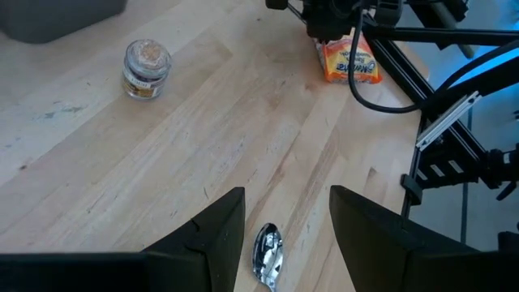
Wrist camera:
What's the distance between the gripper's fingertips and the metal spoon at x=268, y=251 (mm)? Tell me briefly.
About 182 millimetres from the metal spoon at x=268, y=251.
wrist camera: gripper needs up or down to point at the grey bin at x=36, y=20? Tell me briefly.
Move the hand up.
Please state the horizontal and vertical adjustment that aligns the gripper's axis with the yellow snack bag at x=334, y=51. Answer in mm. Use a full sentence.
109 millimetres to the right and 59 millimetres up should do it.
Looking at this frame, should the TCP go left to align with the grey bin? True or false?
True
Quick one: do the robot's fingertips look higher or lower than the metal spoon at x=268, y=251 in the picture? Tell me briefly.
The robot's fingertips are higher in the picture.
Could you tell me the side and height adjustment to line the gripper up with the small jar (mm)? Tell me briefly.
I'd say 112 millimetres to the left and 52 millimetres up.
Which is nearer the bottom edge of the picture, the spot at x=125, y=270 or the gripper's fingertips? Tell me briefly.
The spot at x=125, y=270 is closer to the bottom edge than the gripper's fingertips.
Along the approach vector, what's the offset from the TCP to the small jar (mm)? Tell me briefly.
150 millimetres along the approach axis.
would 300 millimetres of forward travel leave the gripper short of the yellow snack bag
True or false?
True
